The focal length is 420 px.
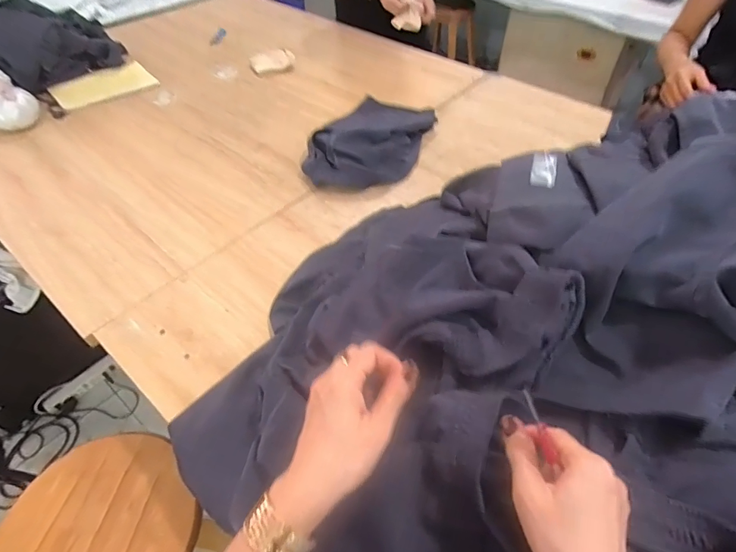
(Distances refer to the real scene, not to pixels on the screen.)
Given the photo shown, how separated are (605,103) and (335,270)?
6.870 feet

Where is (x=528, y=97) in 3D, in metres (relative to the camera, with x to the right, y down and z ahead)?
(0.409, -0.451, 1.037)

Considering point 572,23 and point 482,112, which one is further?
point 572,23

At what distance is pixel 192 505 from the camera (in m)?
0.625

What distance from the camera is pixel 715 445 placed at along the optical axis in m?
0.310

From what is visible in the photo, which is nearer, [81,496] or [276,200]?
[81,496]

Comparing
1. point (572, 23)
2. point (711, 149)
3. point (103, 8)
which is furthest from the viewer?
point (572, 23)

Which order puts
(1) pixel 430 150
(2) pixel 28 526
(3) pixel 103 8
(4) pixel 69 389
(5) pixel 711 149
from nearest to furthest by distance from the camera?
(5) pixel 711 149 < (2) pixel 28 526 < (1) pixel 430 150 < (4) pixel 69 389 < (3) pixel 103 8

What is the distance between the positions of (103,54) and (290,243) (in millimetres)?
942

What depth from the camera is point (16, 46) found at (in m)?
1.065

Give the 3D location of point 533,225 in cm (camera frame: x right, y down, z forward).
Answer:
(17.7, -5.4, 43.6)

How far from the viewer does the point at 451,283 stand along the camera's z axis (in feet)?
1.514

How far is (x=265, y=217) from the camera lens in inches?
31.88

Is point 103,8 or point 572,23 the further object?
point 572,23

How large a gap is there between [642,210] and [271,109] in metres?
0.938

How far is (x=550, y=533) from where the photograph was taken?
0.256 metres

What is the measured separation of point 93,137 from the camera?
3.251 feet

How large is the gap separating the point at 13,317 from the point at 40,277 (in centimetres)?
62.5

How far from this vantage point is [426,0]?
4.305 ft

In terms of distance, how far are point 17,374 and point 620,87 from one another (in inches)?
106.38

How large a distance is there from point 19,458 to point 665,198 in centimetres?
168.3

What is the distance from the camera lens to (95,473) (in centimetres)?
66.7

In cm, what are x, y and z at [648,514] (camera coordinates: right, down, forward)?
(21.9, 18.5, 31.5)
